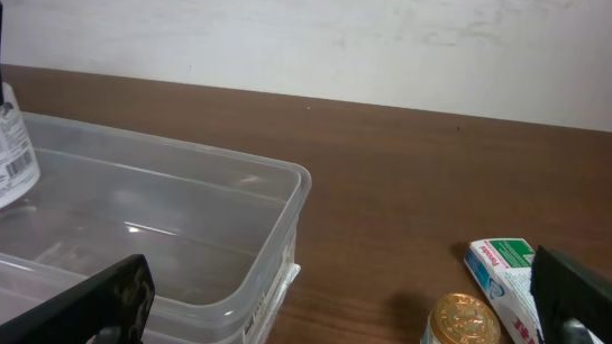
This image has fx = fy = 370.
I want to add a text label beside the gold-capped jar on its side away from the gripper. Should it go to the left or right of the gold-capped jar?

right

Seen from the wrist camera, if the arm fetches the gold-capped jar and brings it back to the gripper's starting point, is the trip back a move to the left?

yes

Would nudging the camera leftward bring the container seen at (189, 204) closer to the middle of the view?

yes

